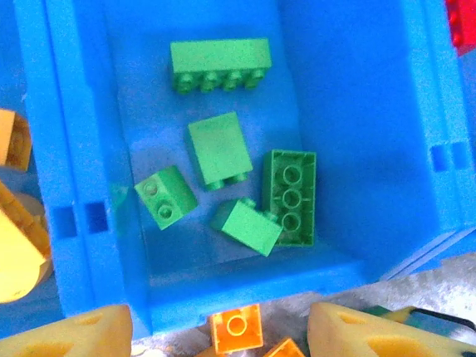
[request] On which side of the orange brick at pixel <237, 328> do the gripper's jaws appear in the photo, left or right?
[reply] left
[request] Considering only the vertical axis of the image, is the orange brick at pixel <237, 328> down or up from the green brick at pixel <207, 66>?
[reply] down
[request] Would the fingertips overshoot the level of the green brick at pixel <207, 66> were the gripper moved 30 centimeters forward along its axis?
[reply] yes
